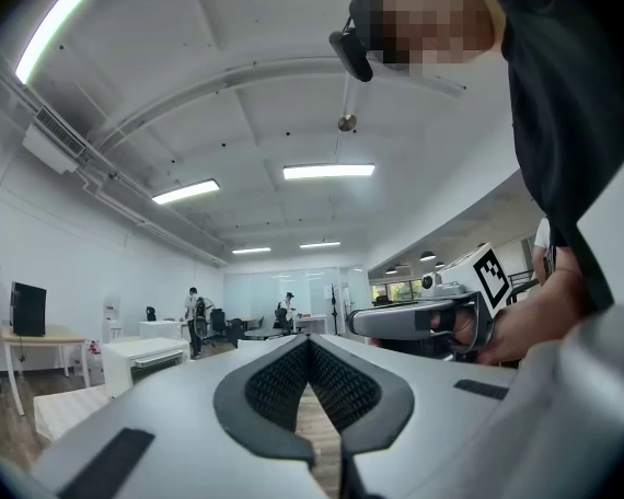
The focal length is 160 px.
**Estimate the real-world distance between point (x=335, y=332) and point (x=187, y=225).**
It's about 553cm.

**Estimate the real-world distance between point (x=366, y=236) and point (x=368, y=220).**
It's about 92cm.

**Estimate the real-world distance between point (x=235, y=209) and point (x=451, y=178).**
It's about 473cm.

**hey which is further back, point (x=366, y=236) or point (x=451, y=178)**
That's point (x=366, y=236).

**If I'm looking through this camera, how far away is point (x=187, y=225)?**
Close to 394cm.

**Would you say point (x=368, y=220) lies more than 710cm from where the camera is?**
No

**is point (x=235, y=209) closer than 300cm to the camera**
No

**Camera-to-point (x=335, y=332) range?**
It's 504cm away.

